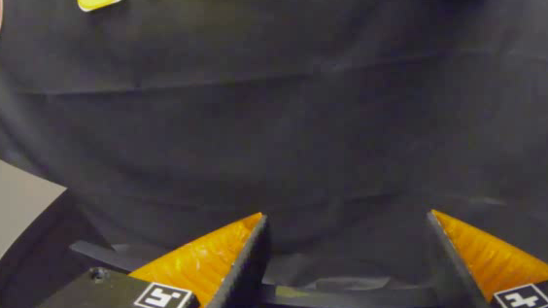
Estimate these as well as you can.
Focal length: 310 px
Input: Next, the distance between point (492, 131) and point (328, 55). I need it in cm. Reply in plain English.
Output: The straight-line distance between point (492, 131) and point (328, 55) is 34.7 centimeters.
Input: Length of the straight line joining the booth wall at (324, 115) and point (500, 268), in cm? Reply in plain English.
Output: Point (500, 268) lies at a distance from the booth wall at (324, 115) of about 44.8 centimeters.
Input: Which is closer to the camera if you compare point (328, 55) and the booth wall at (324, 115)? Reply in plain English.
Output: Checking point (328, 55) against the booth wall at (324, 115), the one with less depth is point (328, 55).
